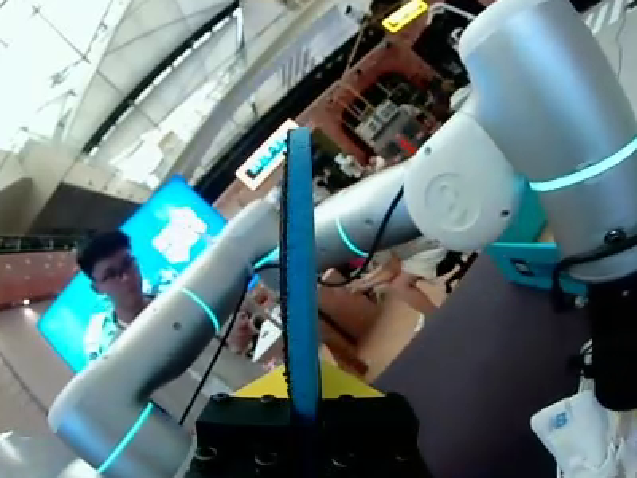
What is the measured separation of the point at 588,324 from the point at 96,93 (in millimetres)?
5891

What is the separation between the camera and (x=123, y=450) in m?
0.27

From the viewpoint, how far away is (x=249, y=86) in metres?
6.11

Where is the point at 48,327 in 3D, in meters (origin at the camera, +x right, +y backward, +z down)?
(-1.230, -1.128, 0.406)

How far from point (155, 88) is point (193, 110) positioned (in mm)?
1047

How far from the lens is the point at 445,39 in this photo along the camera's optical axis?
15.773ft

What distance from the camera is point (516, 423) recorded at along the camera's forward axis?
0.42m

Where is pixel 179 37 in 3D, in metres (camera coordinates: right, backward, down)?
(-2.377, -4.672, -3.486)

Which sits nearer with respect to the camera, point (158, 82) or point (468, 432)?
point (468, 432)

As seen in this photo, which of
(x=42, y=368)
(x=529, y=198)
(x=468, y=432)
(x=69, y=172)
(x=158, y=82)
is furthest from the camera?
(x=158, y=82)

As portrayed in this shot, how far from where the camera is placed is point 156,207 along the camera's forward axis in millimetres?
1426

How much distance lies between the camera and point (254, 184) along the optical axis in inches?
273.45

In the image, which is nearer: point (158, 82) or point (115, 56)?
point (115, 56)

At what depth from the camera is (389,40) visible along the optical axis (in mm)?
6001

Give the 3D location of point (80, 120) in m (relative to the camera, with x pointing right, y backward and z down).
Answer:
(-3.793, -4.135, -1.909)

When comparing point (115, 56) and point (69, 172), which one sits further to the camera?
point (69, 172)

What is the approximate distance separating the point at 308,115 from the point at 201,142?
2.34 m

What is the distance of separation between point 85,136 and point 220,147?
3070 millimetres

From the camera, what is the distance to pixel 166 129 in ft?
18.99

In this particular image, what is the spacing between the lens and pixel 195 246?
1.46 metres

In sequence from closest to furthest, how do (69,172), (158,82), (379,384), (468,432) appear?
(468,432)
(379,384)
(69,172)
(158,82)

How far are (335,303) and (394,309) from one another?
1.882ft

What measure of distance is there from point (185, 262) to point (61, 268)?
10.005ft
